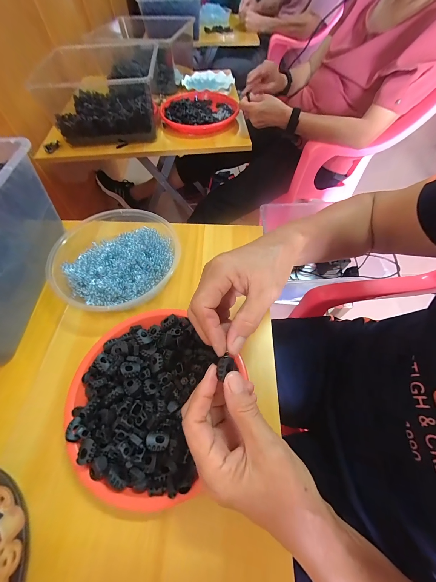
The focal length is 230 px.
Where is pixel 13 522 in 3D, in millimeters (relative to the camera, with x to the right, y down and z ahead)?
(-184, 207, 207)

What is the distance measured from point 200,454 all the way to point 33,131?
0.926 meters

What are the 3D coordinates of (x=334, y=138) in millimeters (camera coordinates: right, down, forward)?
(313, -410, 621)

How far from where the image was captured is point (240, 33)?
4.040 feet

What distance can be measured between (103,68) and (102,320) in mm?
1133

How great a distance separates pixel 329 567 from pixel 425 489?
0.203 metres

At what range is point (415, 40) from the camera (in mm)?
498

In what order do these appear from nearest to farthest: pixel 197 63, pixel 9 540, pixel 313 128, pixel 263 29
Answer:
pixel 9 540 < pixel 313 128 < pixel 263 29 < pixel 197 63

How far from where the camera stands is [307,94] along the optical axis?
0.706 m

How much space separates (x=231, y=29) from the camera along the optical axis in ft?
4.159

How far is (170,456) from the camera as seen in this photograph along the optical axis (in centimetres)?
22.1

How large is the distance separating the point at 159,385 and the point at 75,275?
19.3 centimetres

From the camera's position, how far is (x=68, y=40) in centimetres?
105.6

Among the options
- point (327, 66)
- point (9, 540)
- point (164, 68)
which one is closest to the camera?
point (9, 540)

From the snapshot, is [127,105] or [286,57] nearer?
[127,105]

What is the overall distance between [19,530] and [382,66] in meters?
1.012

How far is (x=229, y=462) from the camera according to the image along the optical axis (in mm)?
166

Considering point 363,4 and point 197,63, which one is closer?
point 363,4

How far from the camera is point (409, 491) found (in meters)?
0.273

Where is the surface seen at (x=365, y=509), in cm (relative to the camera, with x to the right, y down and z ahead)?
(18.4, 27.2, 28.8)

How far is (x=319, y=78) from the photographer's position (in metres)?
0.676

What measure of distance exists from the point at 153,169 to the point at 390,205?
29.93 inches

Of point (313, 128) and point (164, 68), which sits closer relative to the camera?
point (313, 128)
